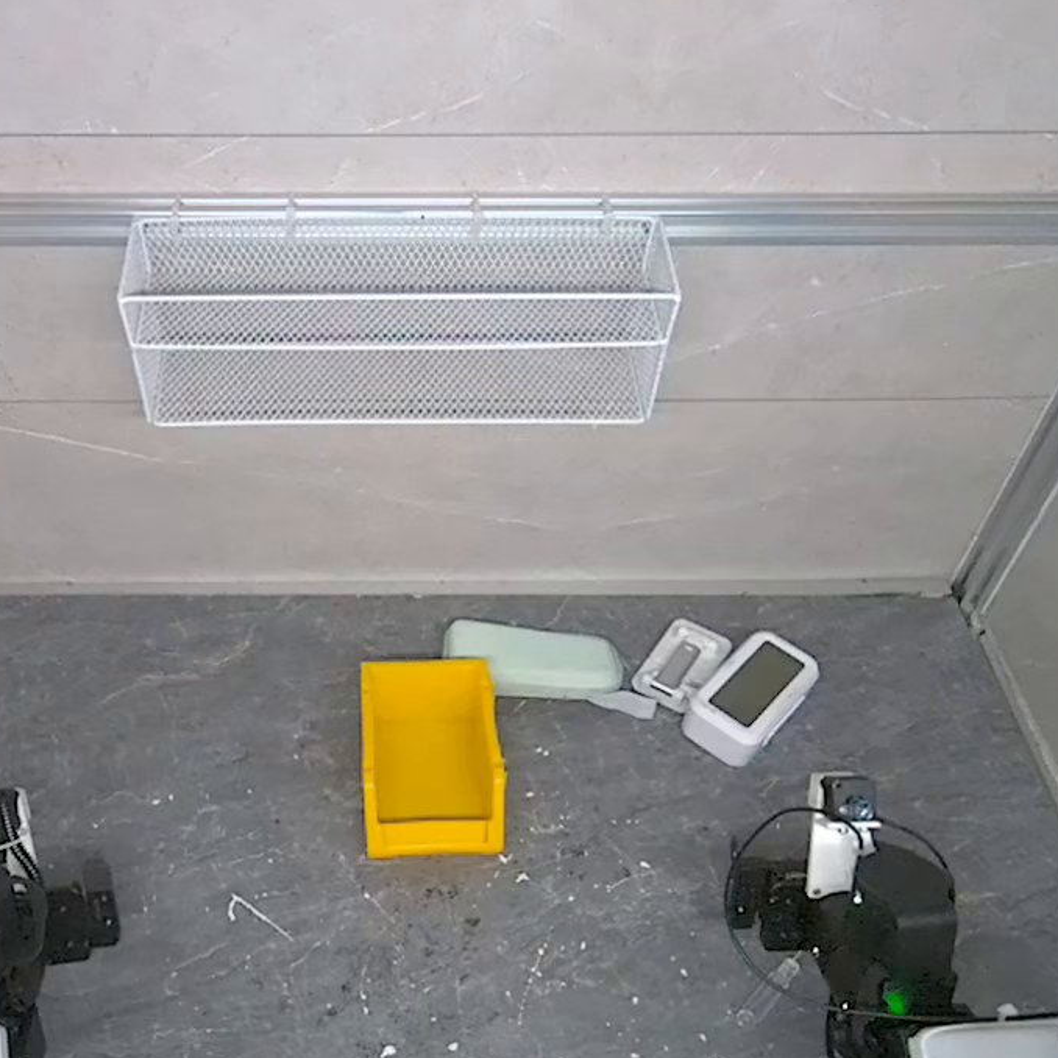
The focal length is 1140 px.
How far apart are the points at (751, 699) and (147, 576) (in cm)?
65.5
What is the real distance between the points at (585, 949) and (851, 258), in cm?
64.0
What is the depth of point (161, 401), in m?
0.978
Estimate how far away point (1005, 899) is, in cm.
100.3
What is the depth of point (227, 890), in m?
1.002
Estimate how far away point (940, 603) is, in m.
1.259
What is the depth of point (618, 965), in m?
0.959
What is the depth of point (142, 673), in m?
1.167
